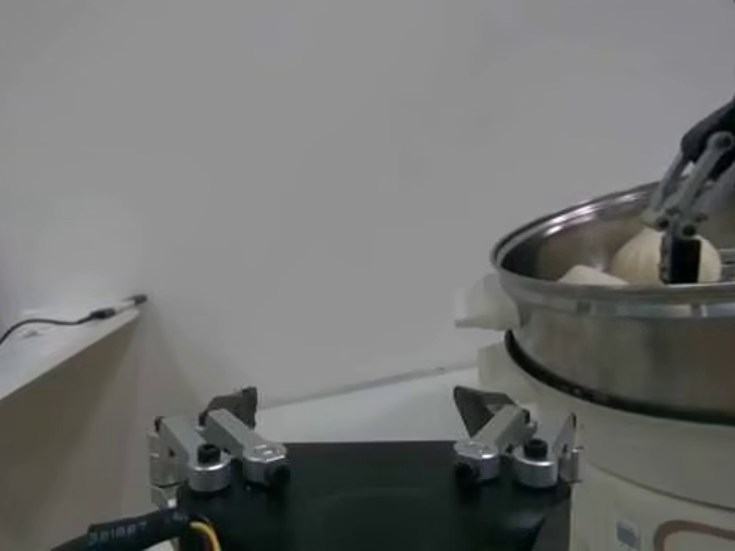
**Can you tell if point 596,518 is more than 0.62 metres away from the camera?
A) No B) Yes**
A) No

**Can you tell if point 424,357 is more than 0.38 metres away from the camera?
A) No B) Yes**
B) Yes

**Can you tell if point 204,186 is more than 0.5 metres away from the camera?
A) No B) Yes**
B) Yes

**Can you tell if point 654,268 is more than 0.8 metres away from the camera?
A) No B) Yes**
A) No

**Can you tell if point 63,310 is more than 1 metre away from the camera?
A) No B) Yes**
A) No

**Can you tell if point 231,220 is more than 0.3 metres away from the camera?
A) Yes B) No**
A) Yes

